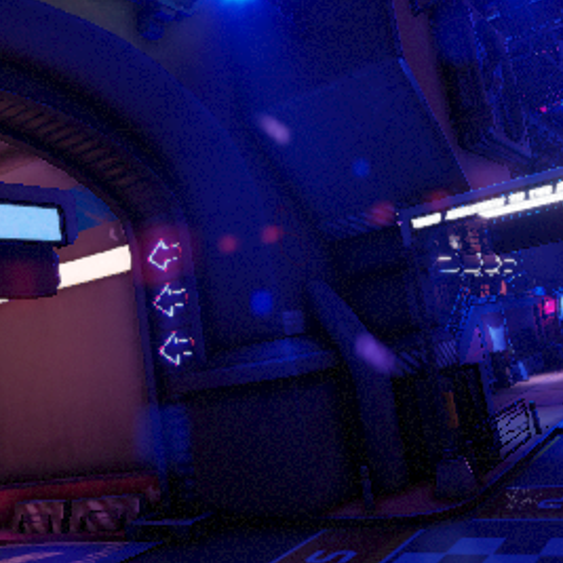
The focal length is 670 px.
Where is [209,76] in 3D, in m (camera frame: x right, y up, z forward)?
(-1.89, 5.55, 17.83)

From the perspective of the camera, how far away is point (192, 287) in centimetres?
1987

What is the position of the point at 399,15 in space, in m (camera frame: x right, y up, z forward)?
(2.95, 6.65, 16.12)

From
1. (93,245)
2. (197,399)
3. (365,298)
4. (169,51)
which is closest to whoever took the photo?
(169,51)

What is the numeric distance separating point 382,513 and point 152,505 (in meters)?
7.86

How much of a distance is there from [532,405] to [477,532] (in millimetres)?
9352

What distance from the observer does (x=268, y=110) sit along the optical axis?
59.7 ft

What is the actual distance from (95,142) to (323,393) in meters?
9.36

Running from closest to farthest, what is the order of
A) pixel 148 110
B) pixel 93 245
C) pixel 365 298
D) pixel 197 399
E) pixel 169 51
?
1. pixel 169 51
2. pixel 148 110
3. pixel 197 399
4. pixel 365 298
5. pixel 93 245

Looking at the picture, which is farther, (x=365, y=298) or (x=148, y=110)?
(x=365, y=298)

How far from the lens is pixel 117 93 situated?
17452 mm

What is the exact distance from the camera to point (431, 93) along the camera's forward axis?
1687cm

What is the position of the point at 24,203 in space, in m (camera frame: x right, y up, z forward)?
(-3.78, 1.20, 10.15)

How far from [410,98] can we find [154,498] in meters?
13.9

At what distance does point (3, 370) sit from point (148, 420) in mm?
6706

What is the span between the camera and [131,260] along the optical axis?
839 inches

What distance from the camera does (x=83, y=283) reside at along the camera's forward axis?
2350 centimetres

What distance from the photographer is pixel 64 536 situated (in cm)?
2085

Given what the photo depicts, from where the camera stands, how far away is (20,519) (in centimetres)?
2250

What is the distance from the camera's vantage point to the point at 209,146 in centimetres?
1854

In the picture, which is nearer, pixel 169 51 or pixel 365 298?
pixel 169 51

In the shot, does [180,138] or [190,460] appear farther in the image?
[190,460]

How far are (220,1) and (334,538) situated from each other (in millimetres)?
14519
